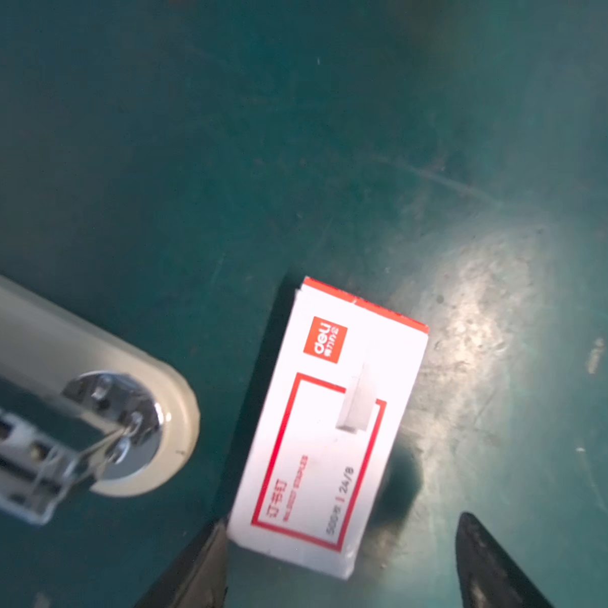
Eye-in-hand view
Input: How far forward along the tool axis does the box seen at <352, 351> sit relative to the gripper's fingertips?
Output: Approx. 0.7 in
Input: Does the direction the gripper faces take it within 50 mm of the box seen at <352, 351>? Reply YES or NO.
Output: YES
